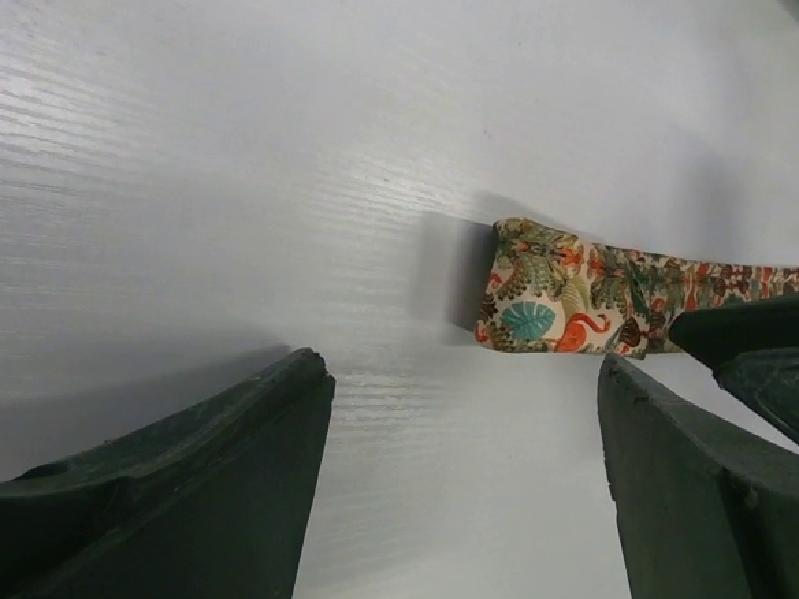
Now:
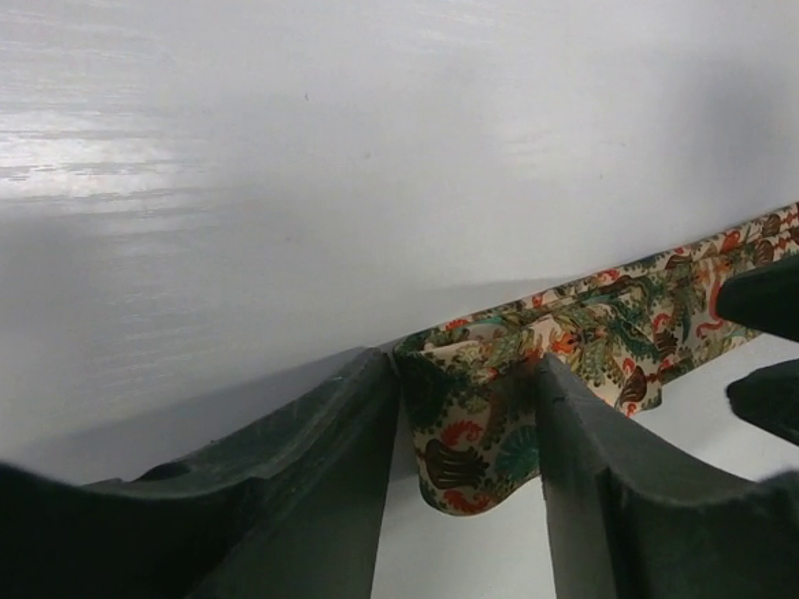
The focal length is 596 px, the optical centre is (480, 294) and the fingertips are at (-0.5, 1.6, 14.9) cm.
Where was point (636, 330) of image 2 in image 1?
[640, 290]
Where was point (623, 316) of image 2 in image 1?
[634, 273]
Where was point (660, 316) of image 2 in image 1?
[658, 300]
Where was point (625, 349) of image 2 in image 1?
[630, 298]
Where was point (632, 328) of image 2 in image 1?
[638, 287]
